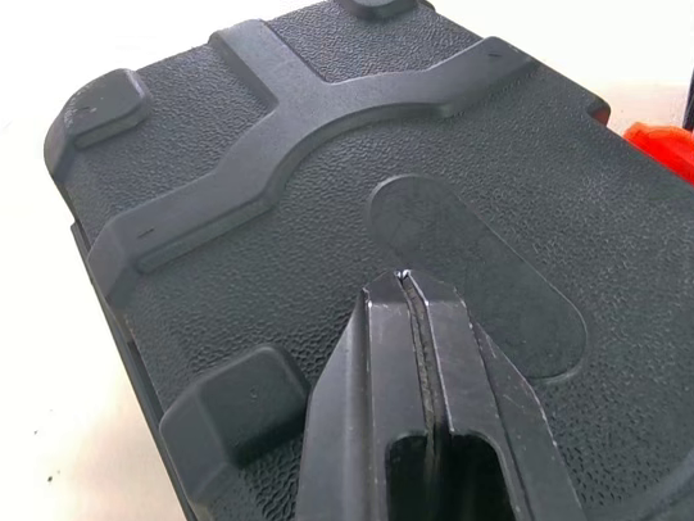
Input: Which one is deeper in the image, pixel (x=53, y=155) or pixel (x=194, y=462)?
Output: Of the two, pixel (x=194, y=462) and pixel (x=53, y=155), the farther is pixel (x=53, y=155).
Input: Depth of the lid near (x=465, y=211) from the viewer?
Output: From the viewpoint of this photo, the lid near (x=465, y=211) is 4.7 inches away.
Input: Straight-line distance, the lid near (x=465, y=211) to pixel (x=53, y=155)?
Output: Going straight from the lid near (x=465, y=211) to pixel (x=53, y=155) covers 4.7 inches.
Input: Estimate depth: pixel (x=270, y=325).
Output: The camera sees pixel (x=270, y=325) at a depth of 4.2 inches.
